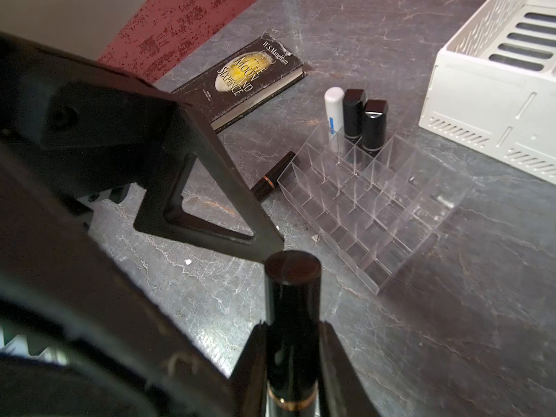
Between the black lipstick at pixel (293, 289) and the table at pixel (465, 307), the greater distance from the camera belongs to the table.
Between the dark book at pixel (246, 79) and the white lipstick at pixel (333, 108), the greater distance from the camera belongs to the dark book.
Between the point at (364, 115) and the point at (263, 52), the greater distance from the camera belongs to the point at (263, 52).
